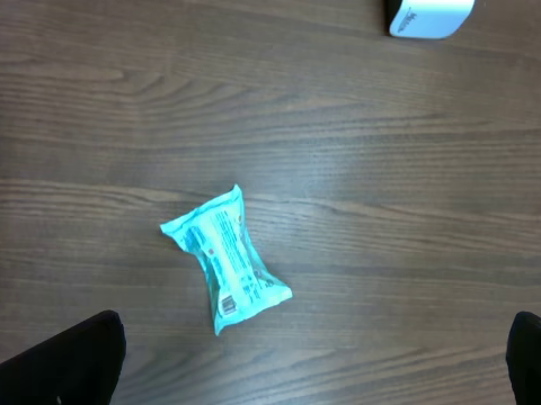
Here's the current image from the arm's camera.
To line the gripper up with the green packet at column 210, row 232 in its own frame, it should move 9.5 cm to the left and 10.7 cm down.
